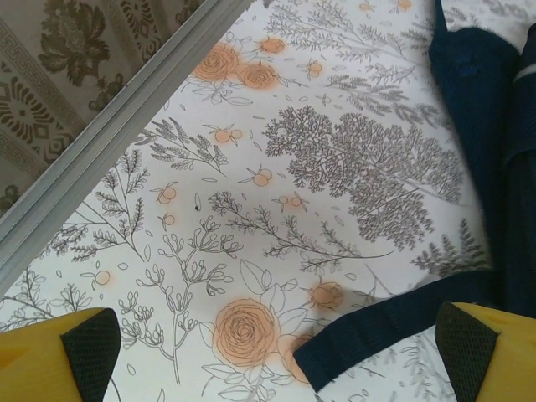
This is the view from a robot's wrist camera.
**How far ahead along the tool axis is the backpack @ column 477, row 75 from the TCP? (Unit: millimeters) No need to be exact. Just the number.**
210

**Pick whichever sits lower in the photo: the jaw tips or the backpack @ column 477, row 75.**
the jaw tips

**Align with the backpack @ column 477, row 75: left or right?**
right

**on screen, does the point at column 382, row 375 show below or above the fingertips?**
below

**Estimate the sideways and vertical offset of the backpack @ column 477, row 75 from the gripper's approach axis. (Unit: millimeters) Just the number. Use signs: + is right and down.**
(165, -49)

